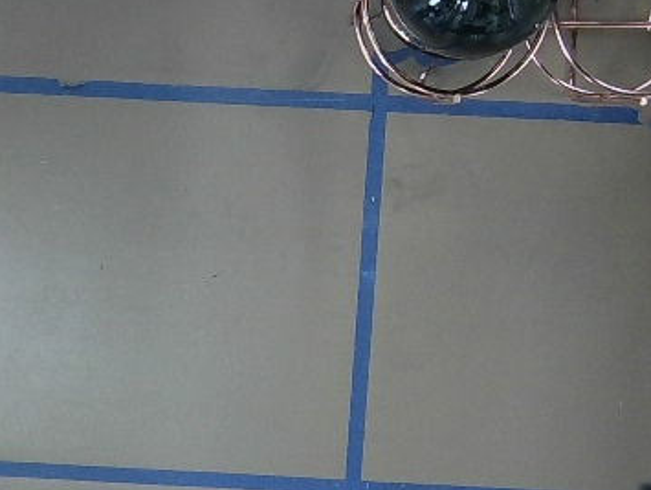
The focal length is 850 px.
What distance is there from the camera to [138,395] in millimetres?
530

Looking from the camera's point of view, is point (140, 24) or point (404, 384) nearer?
point (140, 24)

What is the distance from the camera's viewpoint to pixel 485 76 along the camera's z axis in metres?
0.44

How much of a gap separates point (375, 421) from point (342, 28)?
240mm

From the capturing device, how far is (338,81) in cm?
49.6

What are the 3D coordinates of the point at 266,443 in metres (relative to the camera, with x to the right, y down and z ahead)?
(-0.037, 0.123, 0.535)

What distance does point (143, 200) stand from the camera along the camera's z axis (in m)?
0.51

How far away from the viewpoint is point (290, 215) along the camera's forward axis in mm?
510

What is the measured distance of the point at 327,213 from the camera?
1.673ft

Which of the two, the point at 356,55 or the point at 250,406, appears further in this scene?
the point at 250,406

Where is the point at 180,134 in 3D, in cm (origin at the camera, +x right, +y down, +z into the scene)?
(-8.6, -6.6, 50.1)

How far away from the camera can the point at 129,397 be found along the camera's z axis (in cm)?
53.0

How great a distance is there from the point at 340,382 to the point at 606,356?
0.16 m

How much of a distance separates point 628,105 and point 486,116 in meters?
0.08

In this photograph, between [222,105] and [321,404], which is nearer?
[222,105]

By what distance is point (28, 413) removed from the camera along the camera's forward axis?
1.745 ft

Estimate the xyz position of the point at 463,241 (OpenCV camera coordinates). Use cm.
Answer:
(8.3, -0.2, 51.3)

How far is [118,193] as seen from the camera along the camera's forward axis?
50.8 centimetres

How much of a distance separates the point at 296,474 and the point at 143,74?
0.863 ft

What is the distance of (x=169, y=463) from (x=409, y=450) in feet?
0.49

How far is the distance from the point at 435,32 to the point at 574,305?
0.25m
